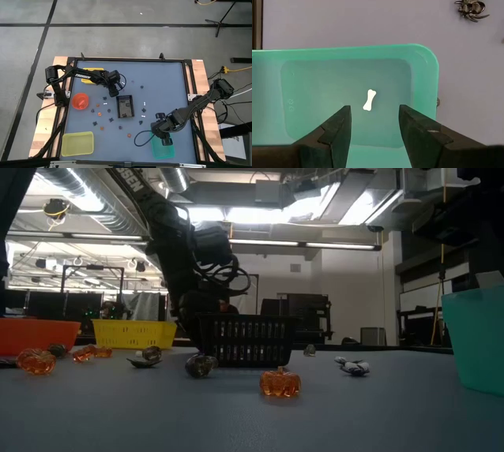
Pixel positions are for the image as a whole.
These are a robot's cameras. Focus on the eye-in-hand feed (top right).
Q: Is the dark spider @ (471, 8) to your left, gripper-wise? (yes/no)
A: no
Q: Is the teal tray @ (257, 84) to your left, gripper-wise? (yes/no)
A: yes
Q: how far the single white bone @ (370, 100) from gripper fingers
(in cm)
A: 8.3
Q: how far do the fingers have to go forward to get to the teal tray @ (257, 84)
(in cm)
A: 8.5
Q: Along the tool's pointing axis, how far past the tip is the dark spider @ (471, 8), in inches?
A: 3.1
